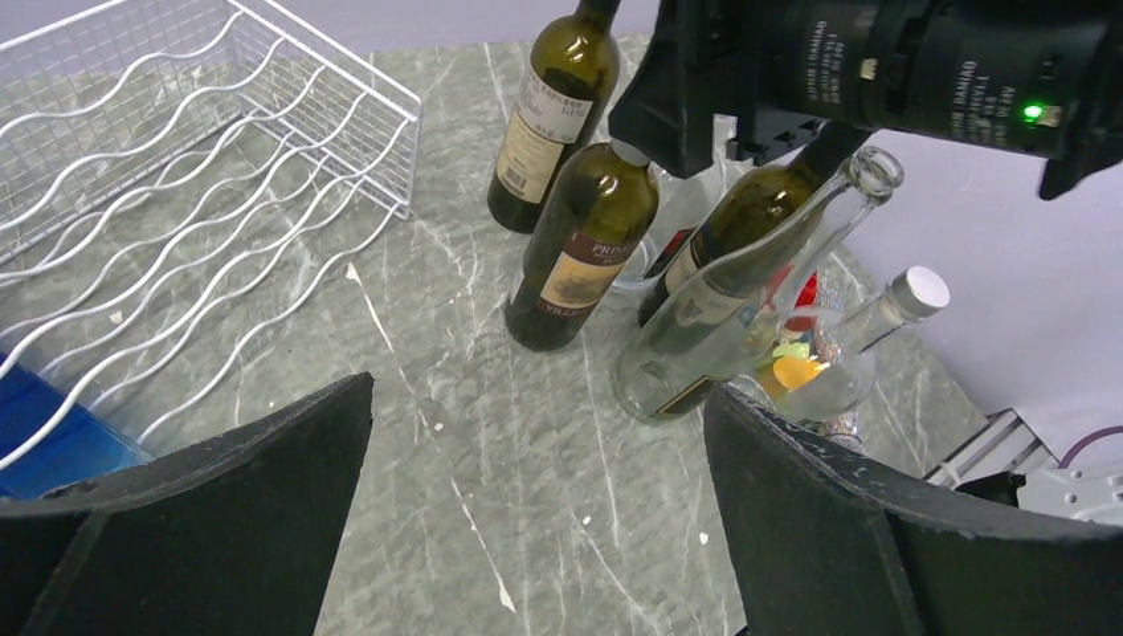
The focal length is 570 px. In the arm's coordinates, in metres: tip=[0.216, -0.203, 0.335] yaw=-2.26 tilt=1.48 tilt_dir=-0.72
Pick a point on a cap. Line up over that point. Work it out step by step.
Cap: pixel (918, 294)
Where the gripper would land: (403, 586)
Gap right in the image ≈ 0.270 m
Gap up in the image ≈ 0.147 m
Image right, in the arm's axes = (cos(yaw), sin(yaw)) = (cos(-2.26), sin(-2.26)) = (-0.636, -0.772)
Image up, in the arm's axes = (-sin(yaw), cos(yaw)) = (0.772, -0.636)
Move = gap right · image right + gap up · image up = 0.270 · (-0.636, -0.772) + 0.147 · (0.772, -0.636) = (-0.058, -0.302) m
Goal = tip + move = (0.216, -0.203) + (-0.058, -0.302) = (0.158, -0.505) m
Length of the move = √((-0.058)² + (-0.302)²) = 0.308 m
Lined up before moving (within 0.02 m)? 0.308 ≥ 0.02, so no
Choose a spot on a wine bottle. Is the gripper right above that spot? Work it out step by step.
Wine bottle: pixel (665, 374)
Where the gripper would land: (403, 586)
Gap right in the image ≈ 0.173 m
Gap up in the image ≈ 0.154 m
Image right, in the arm's axes = (cos(yaw), sin(yaw)) = (cos(-2.26), sin(-2.26)) = (-0.636, -0.772)
Image up, in the arm's axes = (-sin(yaw), cos(yaw)) = (0.772, -0.636)
Move = gap right · image right + gap up · image up = 0.173 · (-0.636, -0.772) + 0.154 · (0.772, -0.636) = (0.009, -0.231) m
Goal = tip + move = (0.216, -0.203) + (0.009, -0.231) = (0.225, -0.434) m
Length of the move = √(0.009² + (-0.231)²) = 0.231 m
Lined up (within 0.02 m)? 0.231 ≥ 0.02, so no
